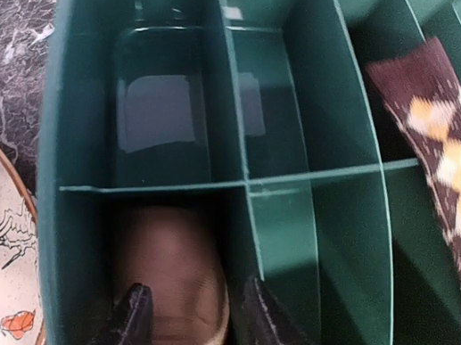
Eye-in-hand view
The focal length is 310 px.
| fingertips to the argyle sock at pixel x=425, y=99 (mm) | 135 |
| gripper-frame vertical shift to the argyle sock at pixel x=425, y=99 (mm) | 53 up |
